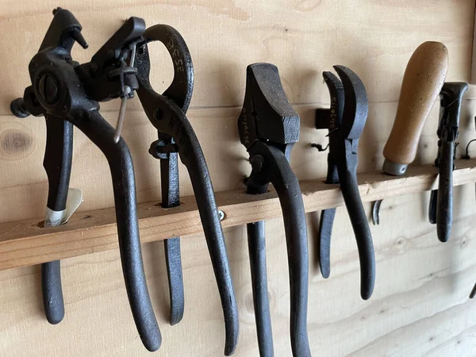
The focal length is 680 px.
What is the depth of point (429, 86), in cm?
54.5
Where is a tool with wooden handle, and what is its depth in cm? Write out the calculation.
Pixel: (413, 108)
Edges: (375, 224), (435, 43)
Apparent size = sqrt((435 - 375)^2 + (224 - 43)^2) = 191 px
Physical size: about 15.5 cm
Depth = focal length * physical size / apparent size = 680 * 15.5 / 191 = 55.2 cm
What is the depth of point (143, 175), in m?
0.495
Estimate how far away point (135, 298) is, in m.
0.391
